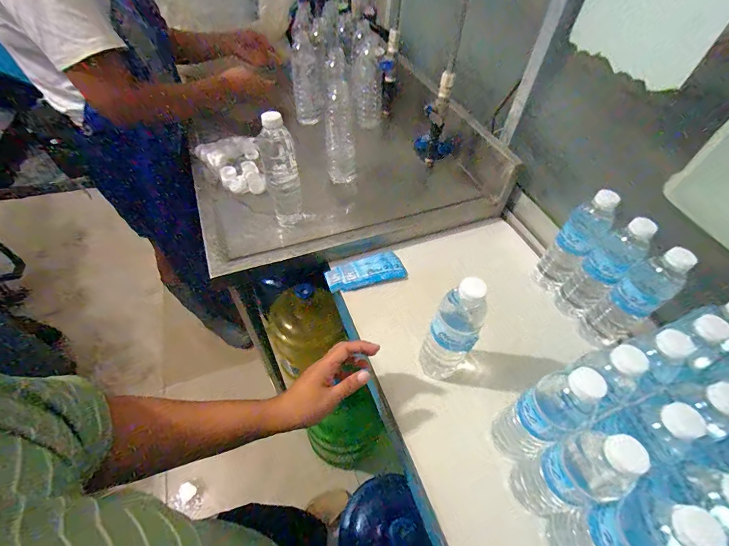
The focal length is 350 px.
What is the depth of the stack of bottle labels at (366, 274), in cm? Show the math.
Edge pixels: (326, 280), (402, 263)
True size ≈ 15.1 cm
Size in pixels = √((402 - 326)² + (280 - 263)²) = 78 px
Depth = focal length × true size / size in pixels = 350 × 15.1 / 78 = 67.8 cm
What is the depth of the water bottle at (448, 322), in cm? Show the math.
Edge pixels: (480, 278), (430, 377)
True size ≈ 15.3 cm
Size in pixels = √((480 - 430)² + (377 - 278)²) = 111 px
Depth = focal length × true size / size in pixels = 350 × 15.3 / 111 = 48.2 cm
